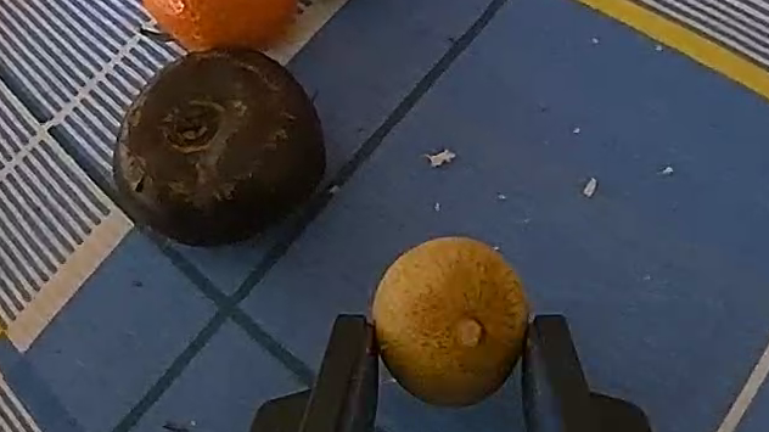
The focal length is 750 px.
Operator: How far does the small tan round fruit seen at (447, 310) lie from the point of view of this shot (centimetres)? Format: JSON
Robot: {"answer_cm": 11}
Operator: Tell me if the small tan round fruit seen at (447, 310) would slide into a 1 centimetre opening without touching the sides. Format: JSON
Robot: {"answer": false}
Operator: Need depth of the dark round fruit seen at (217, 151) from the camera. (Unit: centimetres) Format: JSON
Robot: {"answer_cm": 14}
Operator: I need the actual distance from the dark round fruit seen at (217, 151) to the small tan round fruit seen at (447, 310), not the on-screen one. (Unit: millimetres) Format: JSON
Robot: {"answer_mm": 61}
